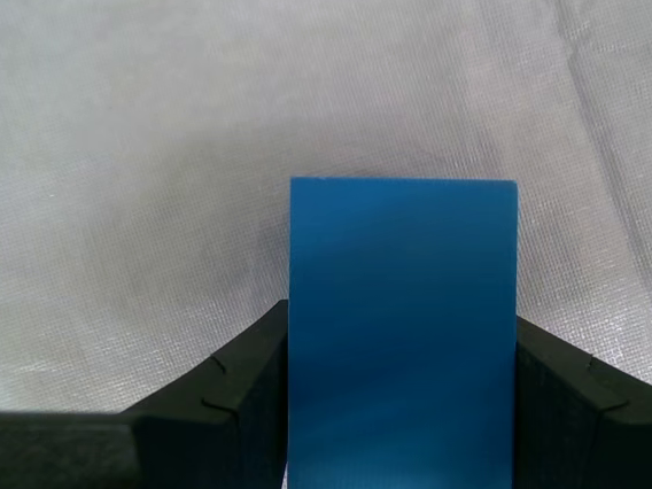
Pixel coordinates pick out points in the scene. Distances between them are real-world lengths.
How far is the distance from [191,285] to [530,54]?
0.107m

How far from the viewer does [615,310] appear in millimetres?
114

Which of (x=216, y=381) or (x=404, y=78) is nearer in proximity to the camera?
(x=216, y=381)

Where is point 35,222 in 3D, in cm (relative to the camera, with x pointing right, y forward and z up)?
(-7.6, 12.0, 0.6)

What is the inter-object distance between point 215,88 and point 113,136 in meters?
0.029

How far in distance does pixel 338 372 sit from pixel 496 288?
0.031m

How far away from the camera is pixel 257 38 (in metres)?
0.116

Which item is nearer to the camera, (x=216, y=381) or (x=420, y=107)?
(x=216, y=381)

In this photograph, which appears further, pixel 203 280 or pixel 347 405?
pixel 203 280

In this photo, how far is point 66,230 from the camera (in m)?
0.119

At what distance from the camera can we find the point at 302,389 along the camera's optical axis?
3.06 inches

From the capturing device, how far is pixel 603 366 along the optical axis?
0.225 feet

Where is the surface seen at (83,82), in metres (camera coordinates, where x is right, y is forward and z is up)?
(-0.063, 0.118, 0.042)

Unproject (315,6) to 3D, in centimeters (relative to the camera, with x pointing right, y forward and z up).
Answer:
(-0.3, 11.5, 6.1)

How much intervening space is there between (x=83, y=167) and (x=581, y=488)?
0.127m

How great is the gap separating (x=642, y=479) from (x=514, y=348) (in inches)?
1.17

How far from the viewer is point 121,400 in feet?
0.393

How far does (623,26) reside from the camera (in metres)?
0.113

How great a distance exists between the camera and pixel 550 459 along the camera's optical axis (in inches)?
2.67

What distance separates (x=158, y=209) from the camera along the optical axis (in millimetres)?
118

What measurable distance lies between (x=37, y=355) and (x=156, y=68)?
8.2 centimetres
